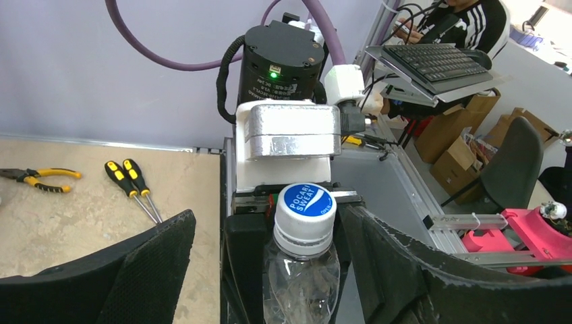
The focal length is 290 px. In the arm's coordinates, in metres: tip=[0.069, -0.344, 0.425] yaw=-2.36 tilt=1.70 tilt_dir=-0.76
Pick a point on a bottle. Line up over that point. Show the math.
Bottle: pixel (301, 254)
Where the gripper would land: (274, 212)
Gap right in the image: about 0.018 m
Gap up in the image: about -0.010 m
Image right, in the arm's axes = (cos(yaw), sin(yaw)) = (cos(-2.36), sin(-2.36)) = (-0.710, -0.704)
Image up, in the arm's axes = (-sin(yaw), cos(yaw)) = (0.704, -0.710)
Move = gap right * image right + gap up * image up = 0.018 * (-0.710, -0.704) + (-0.010) * (0.704, -0.710) = (-0.020, -0.006) m
Target = tip + move = (0.069, -0.344) + (-0.020, -0.006) = (0.049, -0.350) m
Length of the move = sqrt((-0.020)^2 + (-0.006)^2) = 0.021 m
Lined up before moving (within 0.02 m)? 0.021 >= 0.02, so no
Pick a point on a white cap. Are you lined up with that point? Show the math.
White cap: pixel (306, 206)
Where the gripper would land: (274, 212)
Gap right in the image: about 0.014 m
Gap up in the image: about -0.001 m
Image right, in the arm's axes = (cos(yaw), sin(yaw)) = (cos(-2.36), sin(-2.36)) = (-0.710, -0.704)
Image up, in the arm's axes = (-sin(yaw), cos(yaw)) = (0.704, -0.710)
Move = gap right * image right + gap up * image up = 0.014 * (-0.710, -0.704) + (-0.001) * (0.704, -0.710) = (-0.011, -0.009) m
Target = tip + move = (0.069, -0.344) + (-0.011, -0.009) = (0.058, -0.353) m
Length of the move = sqrt((-0.011)^2 + (-0.009)^2) = 0.014 m
Lined up (within 0.02 m)? 0.014 < 0.02, so yes
